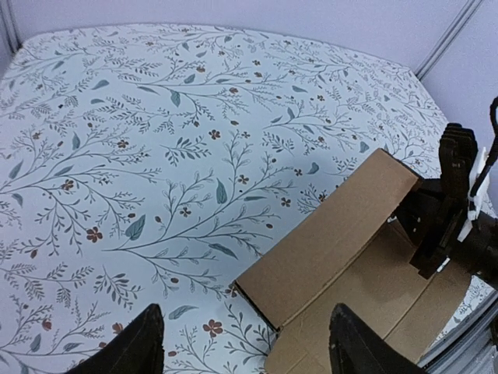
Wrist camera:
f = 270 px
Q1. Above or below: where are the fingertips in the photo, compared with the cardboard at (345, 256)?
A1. below

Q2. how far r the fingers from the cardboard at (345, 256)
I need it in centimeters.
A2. 11

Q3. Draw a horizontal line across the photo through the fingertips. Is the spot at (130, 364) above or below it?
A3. below

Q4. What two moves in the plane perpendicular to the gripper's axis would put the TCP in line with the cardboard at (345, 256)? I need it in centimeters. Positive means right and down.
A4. (7, 4)

